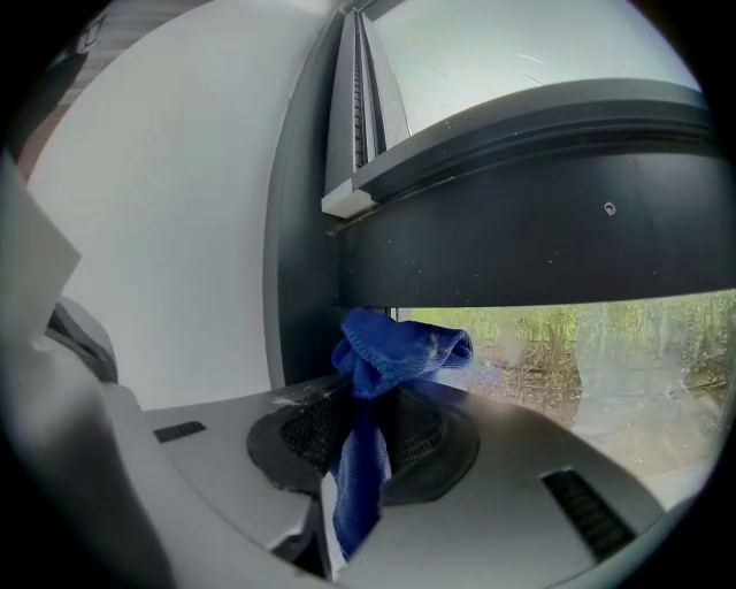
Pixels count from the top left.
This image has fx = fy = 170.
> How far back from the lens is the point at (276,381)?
0.115 m
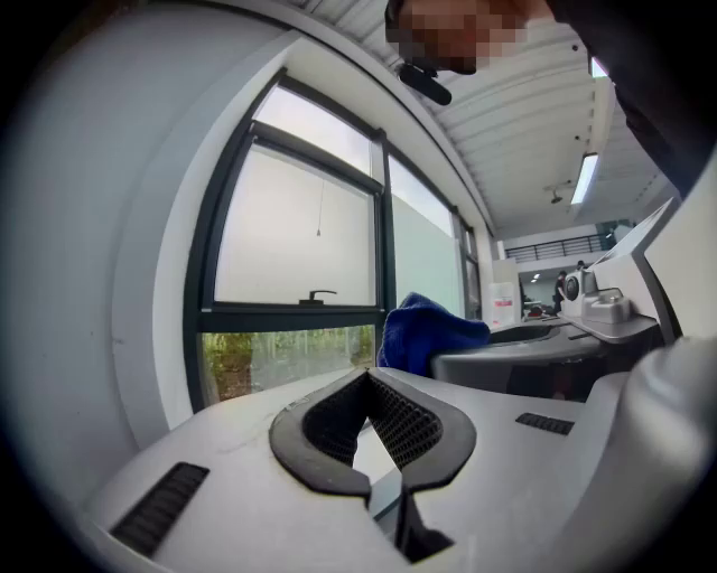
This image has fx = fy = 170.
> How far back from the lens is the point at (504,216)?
2.380 m
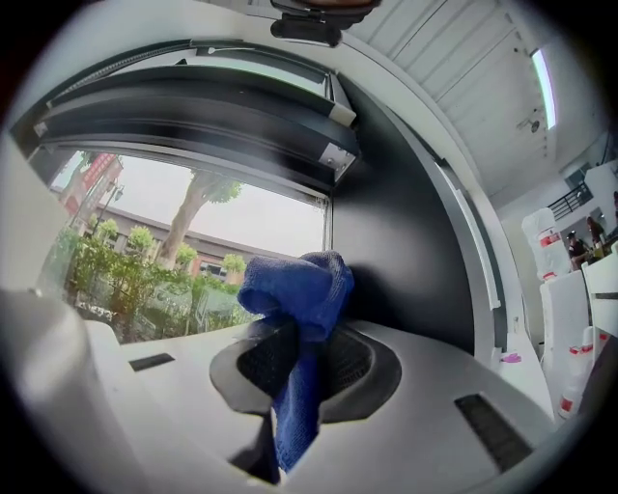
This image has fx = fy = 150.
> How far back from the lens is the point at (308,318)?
0.084 m
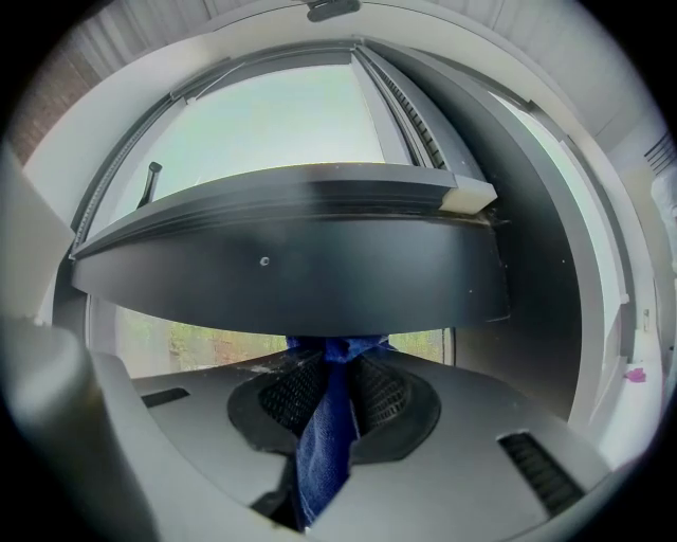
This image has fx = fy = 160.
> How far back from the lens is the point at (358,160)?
0.185 m
